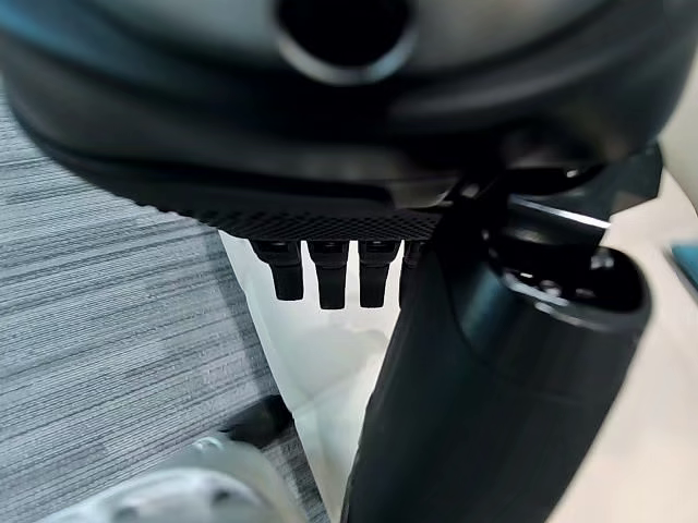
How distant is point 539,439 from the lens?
6.3 cm

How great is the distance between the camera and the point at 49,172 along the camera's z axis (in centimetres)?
67.9

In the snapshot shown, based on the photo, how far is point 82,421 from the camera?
56.0 cm

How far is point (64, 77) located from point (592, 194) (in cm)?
8.7

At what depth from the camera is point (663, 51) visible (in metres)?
0.045

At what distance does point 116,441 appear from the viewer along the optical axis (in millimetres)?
563

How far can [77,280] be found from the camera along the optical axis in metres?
0.627

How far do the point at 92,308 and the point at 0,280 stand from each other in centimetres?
16.8

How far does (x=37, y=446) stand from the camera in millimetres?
535

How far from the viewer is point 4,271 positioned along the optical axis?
60.3cm

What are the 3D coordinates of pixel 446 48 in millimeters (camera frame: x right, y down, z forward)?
(11, -30, 44)

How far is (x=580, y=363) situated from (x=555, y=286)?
0.014 meters

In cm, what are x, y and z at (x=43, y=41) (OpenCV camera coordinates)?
(-4.2, -3.0, 4.2)

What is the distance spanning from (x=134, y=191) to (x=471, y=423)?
7.9cm

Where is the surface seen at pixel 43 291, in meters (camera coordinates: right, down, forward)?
(-0.594, 0.031, 0.608)

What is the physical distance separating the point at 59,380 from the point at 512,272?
77.6 centimetres

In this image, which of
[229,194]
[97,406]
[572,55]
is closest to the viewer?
[572,55]

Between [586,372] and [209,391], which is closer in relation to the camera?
[586,372]

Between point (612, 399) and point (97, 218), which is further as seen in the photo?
point (97, 218)

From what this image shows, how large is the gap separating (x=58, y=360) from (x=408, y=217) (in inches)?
29.99

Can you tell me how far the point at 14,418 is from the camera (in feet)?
1.762

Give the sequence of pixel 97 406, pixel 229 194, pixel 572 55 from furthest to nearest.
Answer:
pixel 97 406 > pixel 229 194 > pixel 572 55

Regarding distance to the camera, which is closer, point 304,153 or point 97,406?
point 304,153
